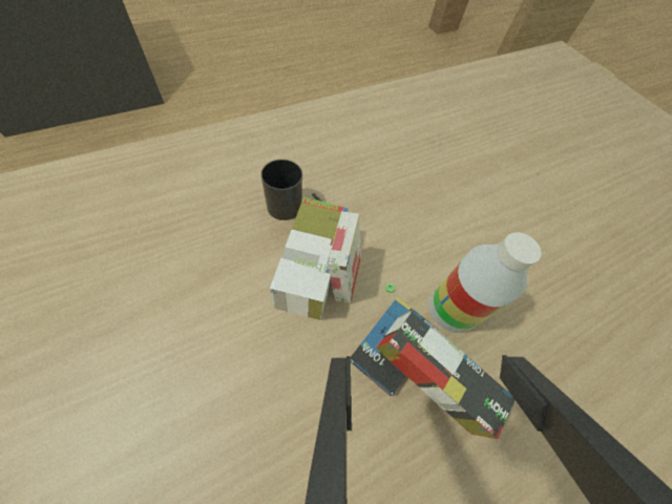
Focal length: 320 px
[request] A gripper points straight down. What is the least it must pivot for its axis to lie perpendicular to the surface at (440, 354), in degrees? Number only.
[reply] 10
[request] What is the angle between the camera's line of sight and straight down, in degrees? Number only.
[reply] 31
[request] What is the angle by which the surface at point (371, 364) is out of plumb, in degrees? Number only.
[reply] 90
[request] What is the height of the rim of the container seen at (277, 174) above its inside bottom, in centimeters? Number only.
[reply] 6.0
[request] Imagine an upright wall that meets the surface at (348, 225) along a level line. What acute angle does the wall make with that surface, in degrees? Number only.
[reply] 79
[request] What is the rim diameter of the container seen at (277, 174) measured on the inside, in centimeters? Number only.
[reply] 4.8
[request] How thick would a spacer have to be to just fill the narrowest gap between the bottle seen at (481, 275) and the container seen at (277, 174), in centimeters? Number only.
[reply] 20.2
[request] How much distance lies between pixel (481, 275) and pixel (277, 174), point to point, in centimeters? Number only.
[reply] 27.5
